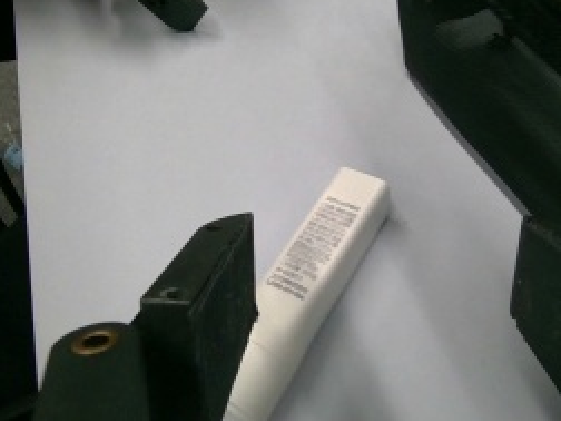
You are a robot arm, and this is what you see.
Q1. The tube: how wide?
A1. 2.2 cm.

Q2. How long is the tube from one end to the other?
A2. 8.7 cm.

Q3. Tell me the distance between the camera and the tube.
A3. 14.5 cm.

